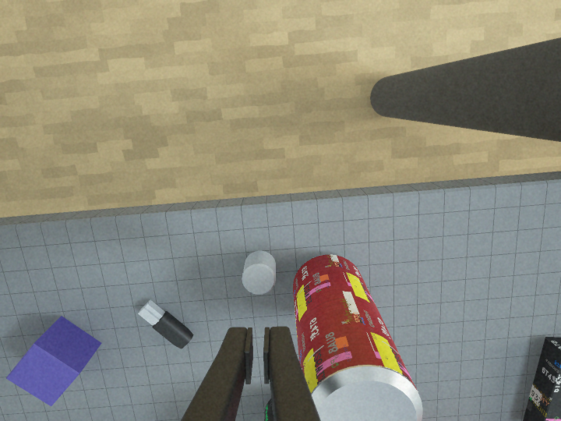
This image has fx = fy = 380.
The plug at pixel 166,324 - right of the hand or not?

Nope.

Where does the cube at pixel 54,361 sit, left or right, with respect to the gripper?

The cube at pixel 54,361? left.

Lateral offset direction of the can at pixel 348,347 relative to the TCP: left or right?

That's right.

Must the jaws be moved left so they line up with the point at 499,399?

Nope.

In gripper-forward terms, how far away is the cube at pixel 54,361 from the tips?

That'd be 0.081 m.

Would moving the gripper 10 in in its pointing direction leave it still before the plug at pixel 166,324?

Nope.

